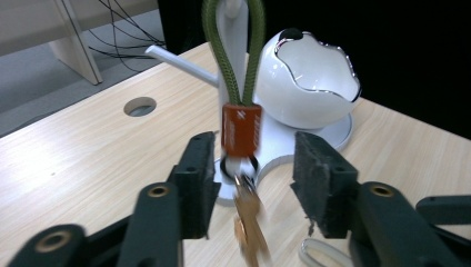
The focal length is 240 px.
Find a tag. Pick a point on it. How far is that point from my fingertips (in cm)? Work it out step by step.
Where the fingertips would meet: at (256, 149), depth ≈ 11.4 cm
Tag: at (241, 117), depth ≈ 13.9 cm
Forward = object depth - fingertip depth = 13.9 - 11.4 = 2.5 cm
Right of the fingertips ≈ -0.6 cm
Down from the fingertips ≈ -1.7 cm
Distance = sqrt(forward^2 + right^2 + down^2) = sqrt(2.5^2 + (-0.6)^2 + (-1.7)^2) = 3.1 cm
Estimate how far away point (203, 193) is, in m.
0.078
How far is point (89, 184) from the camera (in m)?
0.269
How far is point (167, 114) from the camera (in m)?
0.359
